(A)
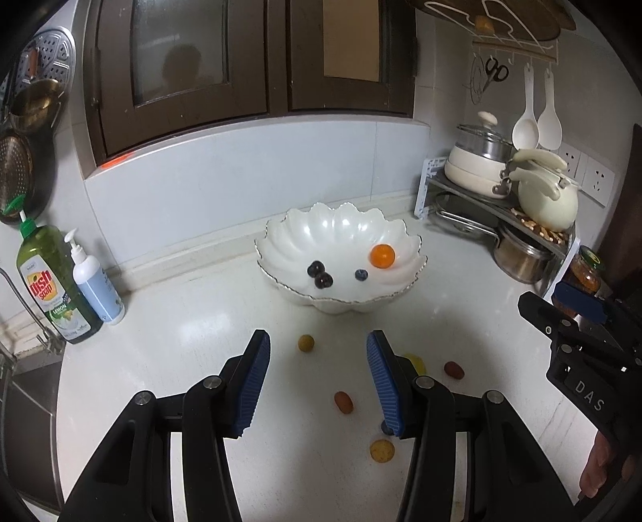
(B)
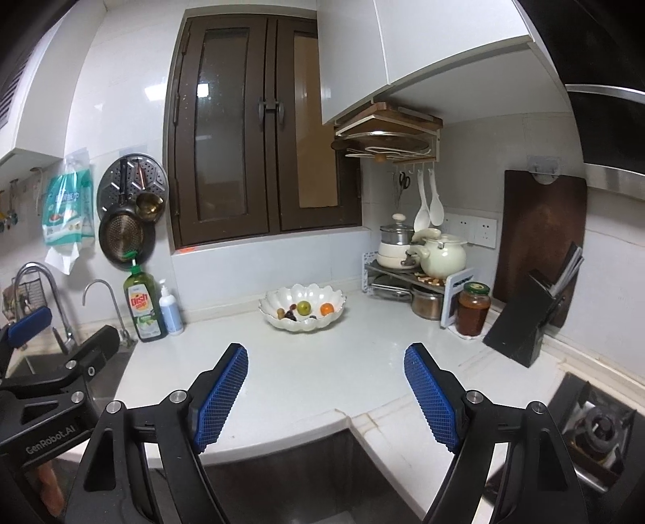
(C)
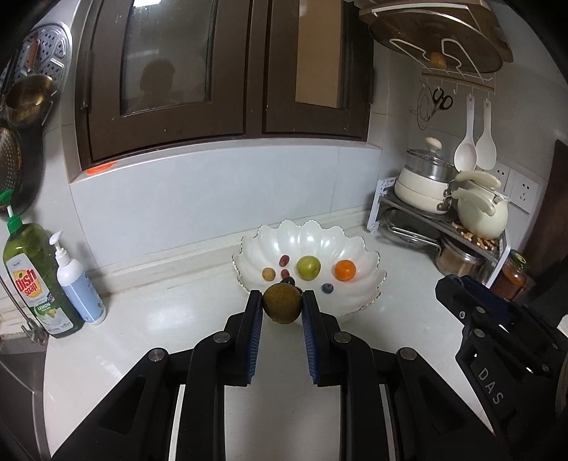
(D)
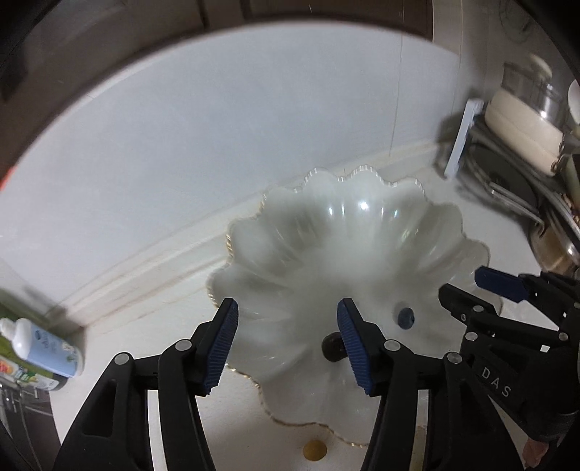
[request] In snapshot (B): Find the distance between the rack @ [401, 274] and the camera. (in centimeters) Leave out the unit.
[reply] 81
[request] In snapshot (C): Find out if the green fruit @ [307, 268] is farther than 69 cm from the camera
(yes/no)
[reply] No
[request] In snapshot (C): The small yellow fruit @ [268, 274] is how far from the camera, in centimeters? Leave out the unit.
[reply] 41
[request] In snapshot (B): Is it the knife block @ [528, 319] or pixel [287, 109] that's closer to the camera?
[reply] knife block @ [528, 319]
